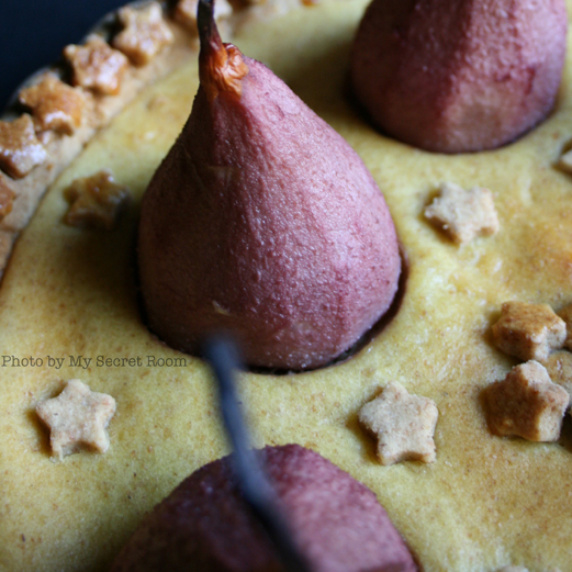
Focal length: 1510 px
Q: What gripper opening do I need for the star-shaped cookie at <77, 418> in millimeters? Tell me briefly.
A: 15 millimetres, roughly.
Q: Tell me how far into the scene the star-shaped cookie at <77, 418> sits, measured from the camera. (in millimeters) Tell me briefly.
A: About 316 millimetres from the camera.
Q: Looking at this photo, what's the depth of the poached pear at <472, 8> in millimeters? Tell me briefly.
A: The camera is 343 millimetres from the poached pear at <472, 8>.
